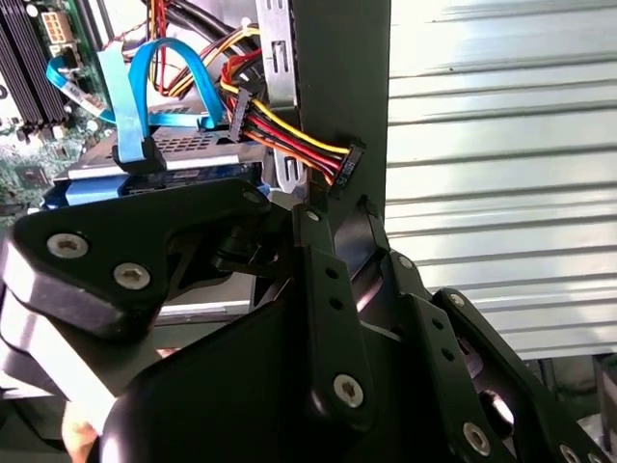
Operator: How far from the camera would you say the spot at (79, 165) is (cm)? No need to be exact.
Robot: 20
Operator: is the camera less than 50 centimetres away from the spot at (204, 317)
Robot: yep
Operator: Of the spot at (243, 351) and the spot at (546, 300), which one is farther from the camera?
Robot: spot at (546, 300)
